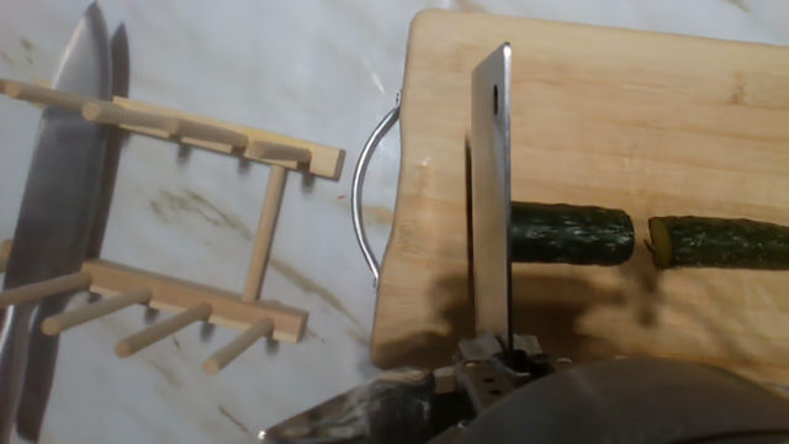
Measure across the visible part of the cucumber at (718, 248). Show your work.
Real span: about 2.8 cm
Endpoints: (718, 266), (719, 218)
Span in pixels = sqrt((719 - 718)^2 + (266 - 218)^2) = 48 px
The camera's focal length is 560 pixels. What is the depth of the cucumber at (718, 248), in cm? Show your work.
Distance from the camera = focal length * real span / span in pixels = 560 * 2.8 / 48 = 32.7 cm
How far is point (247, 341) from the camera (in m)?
0.321
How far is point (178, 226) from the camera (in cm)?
38.7
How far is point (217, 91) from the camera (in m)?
0.380
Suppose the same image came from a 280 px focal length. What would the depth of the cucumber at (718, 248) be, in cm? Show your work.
Distance from the camera = focal length * real span / span in pixels = 280 * 2.8 / 48 = 16.3 cm
